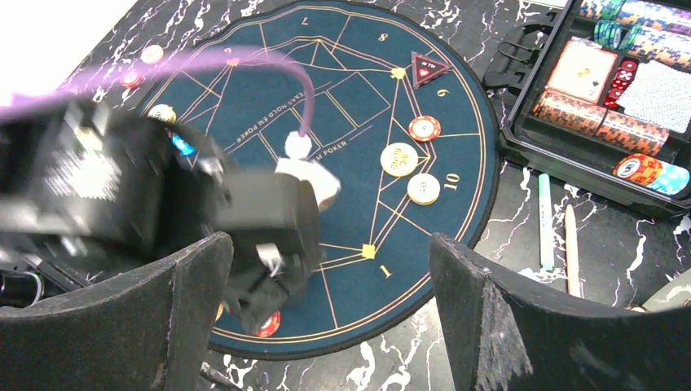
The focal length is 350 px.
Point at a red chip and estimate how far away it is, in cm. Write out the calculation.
Position in the image: (424, 128)
Edge pixels: (408, 129), (441, 129)
Apparent size = 441 - 408 = 33 px
Physical size ~ 4.5 cm
Depth = focal length * physical size / apparent size = 350 * 4.5 / 33 = 47.7 cm
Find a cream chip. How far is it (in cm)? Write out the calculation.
Position in the image: (423, 188)
Edge pixels: (407, 188), (440, 188)
Apparent size = 440 - 407 = 33 px
Physical size ~ 4.1 cm
Depth = focal length * physical size / apparent size = 350 * 4.1 / 33 = 43.5 cm
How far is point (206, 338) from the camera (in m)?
0.123
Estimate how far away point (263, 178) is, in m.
0.208
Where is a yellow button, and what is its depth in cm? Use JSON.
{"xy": [399, 159], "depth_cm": 48.5}
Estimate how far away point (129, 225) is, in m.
0.164
